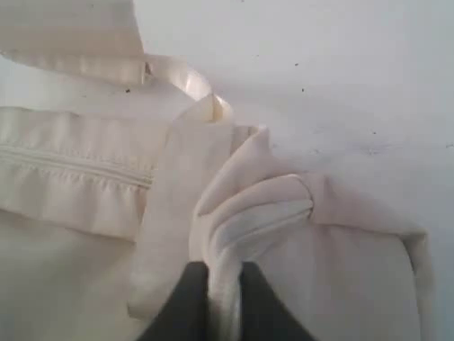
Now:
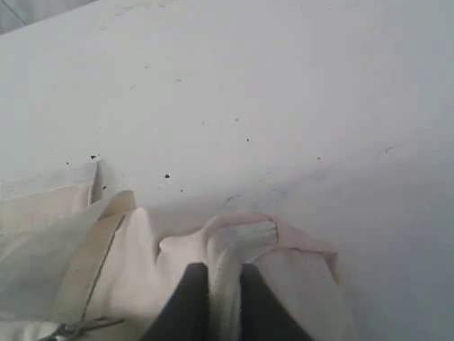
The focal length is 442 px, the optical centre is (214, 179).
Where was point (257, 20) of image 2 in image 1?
out of view
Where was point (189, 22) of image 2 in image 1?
out of view
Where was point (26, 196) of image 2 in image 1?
[49, 73]
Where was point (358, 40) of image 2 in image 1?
out of view
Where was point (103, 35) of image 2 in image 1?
out of view
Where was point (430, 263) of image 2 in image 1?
out of view
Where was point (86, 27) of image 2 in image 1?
out of view
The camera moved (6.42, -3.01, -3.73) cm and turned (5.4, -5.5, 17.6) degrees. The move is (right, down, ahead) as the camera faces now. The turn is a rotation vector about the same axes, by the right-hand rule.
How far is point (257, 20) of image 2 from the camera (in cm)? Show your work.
Match in image 1: out of view, so can't triangulate
Estimated depth ≈ 43.2 cm
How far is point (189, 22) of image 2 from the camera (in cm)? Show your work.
Match in image 1: out of view, so can't triangulate
Estimated depth ≈ 46.0 cm
